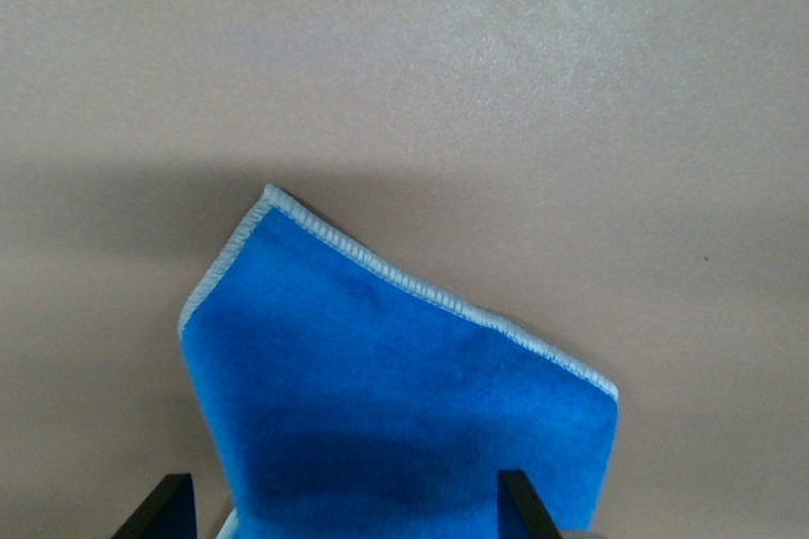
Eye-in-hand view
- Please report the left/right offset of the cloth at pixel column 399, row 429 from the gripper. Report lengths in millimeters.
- right: 18 millimeters
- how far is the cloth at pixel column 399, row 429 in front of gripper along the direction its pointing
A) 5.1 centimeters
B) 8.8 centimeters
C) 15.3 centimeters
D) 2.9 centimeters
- D
